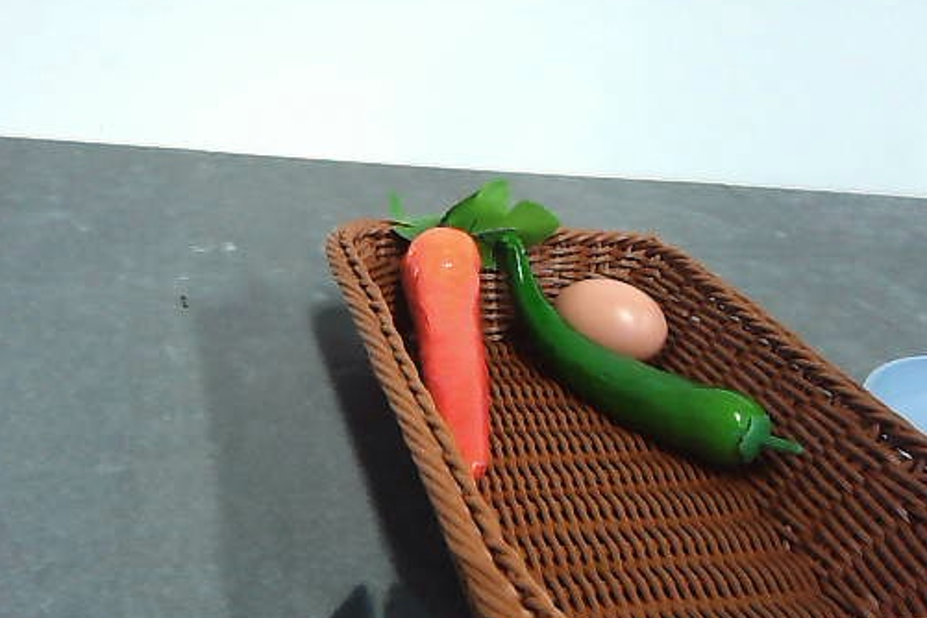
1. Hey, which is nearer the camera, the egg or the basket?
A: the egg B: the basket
B
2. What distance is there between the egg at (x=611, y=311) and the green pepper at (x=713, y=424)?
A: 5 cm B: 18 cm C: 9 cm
C
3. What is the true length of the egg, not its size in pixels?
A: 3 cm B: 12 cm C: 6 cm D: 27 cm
C
